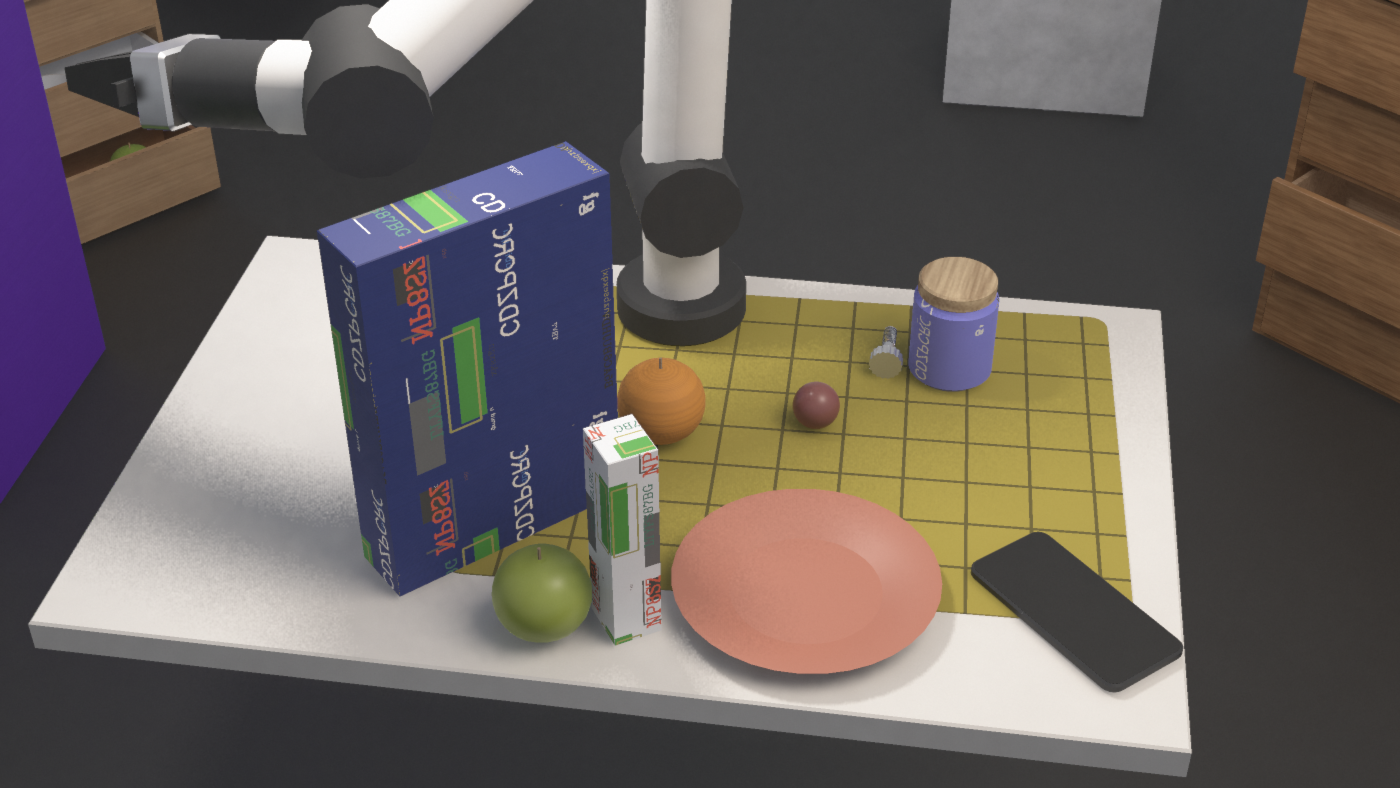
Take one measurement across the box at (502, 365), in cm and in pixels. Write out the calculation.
Actual span ≈ 21.3 cm
Edges: (340, 390), (615, 349)
Span in pixels = √((615 - 340)² + (390 - 349)²) = 278 px
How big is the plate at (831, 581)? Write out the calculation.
Actual span ≈ 20.3 cm
Edges: (671, 581), (941, 581)
Span in pixels = 941 - 671 = 270 px
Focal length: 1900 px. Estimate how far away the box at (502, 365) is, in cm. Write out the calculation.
Depth = focal length · actual span / span in pixels = 1900 · 21.3 / 278 = 145.6 cm
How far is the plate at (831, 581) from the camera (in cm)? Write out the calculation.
Depth = focal length · actual span / span in pixels = 1900 · 20.3 / 270 = 142.9 cm
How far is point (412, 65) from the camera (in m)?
1.349
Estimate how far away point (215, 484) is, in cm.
154.9
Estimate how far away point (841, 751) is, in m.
2.247
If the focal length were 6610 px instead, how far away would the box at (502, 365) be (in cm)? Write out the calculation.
Depth = focal length · actual span / span in pixels = 6610 · 21.3 / 278 = 506.4 cm
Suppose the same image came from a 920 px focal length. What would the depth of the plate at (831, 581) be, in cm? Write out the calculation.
Depth = focal length · actual span / span in pixels = 920 · 20.3 / 270 = 69.2 cm
